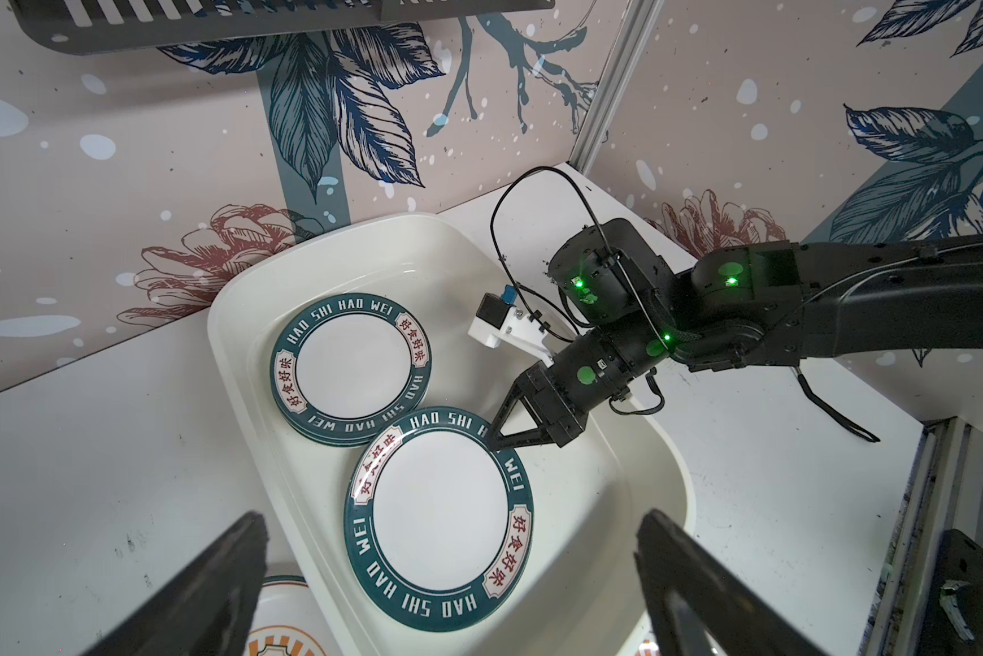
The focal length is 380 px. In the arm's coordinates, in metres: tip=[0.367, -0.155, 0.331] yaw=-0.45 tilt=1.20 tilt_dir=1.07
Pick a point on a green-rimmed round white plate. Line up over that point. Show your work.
Green-rimmed round white plate: pixel (289, 630)
Spot straight below the gripper: (404, 627)
Gap right in the image ≈ -0.094 m
Gap up in the image ≈ -0.002 m
Image right, in the arm's axes = (cos(yaw), sin(yaw)) = (cos(-0.45), sin(-0.45)) = (0.900, -0.435)
Image up, in the arm's axes = (-sin(yaw), cos(yaw)) = (0.435, 0.900)
Move = gap right × image right + gap up × image up = -0.094 × (0.900, -0.435) + (-0.002) × (0.435, 0.900) = (-0.085, 0.039) m
Goal = tip + move = (0.367, -0.155) + (-0.085, 0.039) = (0.282, -0.116) m
Length of the move = √((-0.085)² + 0.039²) = 0.094 m
Lined up before moving (within 0.02 m)? 0.094 ≥ 0.02, so no
